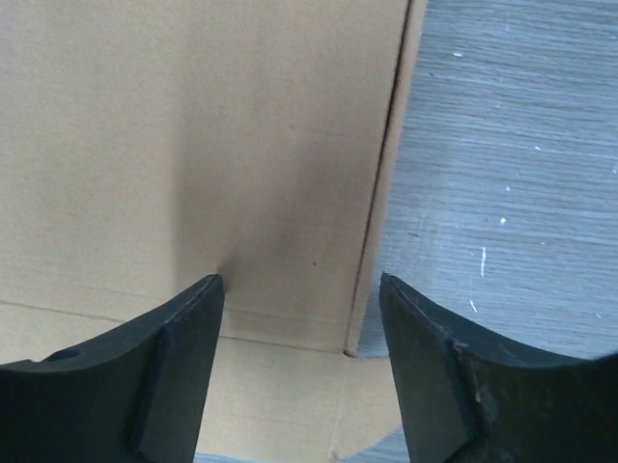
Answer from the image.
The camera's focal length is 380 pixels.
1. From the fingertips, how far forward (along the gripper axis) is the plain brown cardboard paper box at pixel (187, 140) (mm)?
37 mm
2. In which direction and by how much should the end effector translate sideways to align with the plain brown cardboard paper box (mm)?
Left: 42 mm
